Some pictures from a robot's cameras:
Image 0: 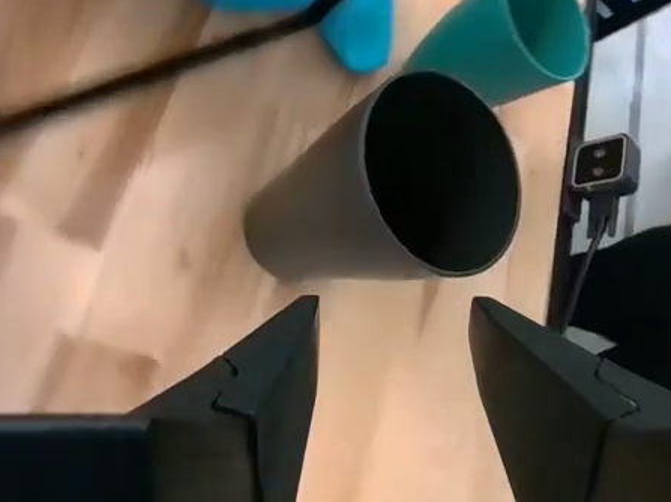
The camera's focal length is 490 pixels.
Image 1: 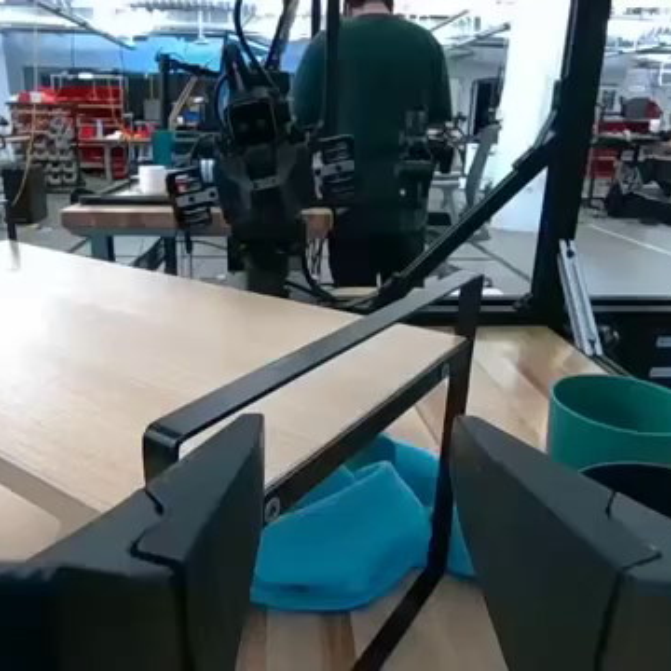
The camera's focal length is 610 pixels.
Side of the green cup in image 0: right.
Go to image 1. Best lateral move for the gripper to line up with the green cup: right.
